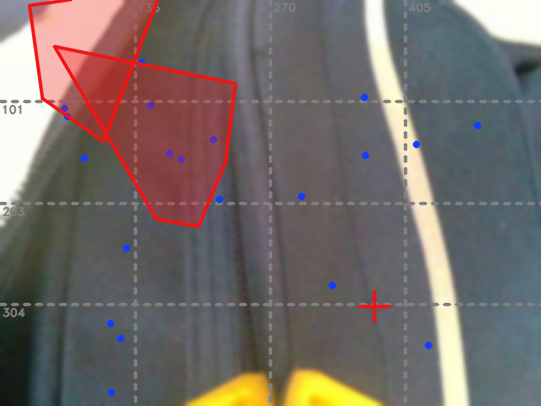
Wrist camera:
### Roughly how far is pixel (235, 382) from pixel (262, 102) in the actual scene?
about 7 cm

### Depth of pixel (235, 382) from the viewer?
about 8 cm

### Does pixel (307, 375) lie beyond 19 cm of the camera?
no

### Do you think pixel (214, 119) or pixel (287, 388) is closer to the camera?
pixel (287, 388)

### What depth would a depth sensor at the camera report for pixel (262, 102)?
about 13 cm

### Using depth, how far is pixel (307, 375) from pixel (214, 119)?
about 7 cm

